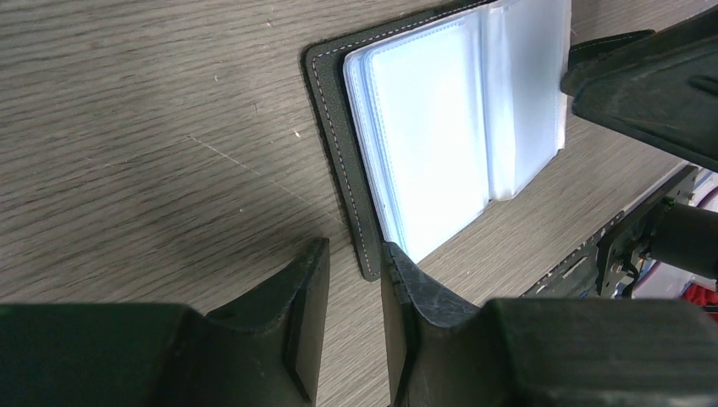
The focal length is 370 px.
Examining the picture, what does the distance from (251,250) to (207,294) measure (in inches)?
0.85

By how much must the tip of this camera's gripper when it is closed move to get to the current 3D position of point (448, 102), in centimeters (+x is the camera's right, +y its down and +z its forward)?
(4.0, -6.2, 0.5)

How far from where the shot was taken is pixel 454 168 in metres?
0.168

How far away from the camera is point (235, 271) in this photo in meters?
0.133

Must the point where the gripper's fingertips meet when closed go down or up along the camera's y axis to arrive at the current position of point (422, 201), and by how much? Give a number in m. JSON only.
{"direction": "up", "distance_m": 0.020}

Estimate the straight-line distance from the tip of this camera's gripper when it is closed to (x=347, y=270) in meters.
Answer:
0.018

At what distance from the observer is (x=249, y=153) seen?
12.2cm

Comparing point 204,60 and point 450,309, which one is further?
point 204,60

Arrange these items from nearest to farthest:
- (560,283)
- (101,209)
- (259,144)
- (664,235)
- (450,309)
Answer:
(450,309)
(101,209)
(259,144)
(560,283)
(664,235)

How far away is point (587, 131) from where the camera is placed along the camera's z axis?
0.838ft

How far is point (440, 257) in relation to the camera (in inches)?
7.92

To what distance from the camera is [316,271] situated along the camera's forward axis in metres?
0.113

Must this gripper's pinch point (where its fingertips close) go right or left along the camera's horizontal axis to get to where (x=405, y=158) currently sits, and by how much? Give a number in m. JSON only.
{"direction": "right", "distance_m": 0.021}

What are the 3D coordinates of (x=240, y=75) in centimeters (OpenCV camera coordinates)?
(-3.7, -4.0, 11.3)

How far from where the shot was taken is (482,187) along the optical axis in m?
0.186

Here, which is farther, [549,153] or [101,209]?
[549,153]

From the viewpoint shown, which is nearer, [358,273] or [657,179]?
[358,273]

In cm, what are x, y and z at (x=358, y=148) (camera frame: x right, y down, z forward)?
(0.0, -2.2, 14.4)

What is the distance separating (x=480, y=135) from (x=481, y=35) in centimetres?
4.4

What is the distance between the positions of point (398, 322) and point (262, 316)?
0.031m

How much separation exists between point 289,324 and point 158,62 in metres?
0.080

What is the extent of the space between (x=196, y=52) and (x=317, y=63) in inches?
1.51

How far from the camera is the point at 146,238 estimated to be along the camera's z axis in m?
0.112

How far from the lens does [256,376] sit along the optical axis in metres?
0.056

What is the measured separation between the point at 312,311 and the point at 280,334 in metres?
0.040

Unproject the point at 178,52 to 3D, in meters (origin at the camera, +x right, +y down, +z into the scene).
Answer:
(-0.051, -0.043, 0.102)

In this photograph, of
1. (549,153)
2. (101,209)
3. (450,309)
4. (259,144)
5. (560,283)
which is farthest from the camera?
(560,283)
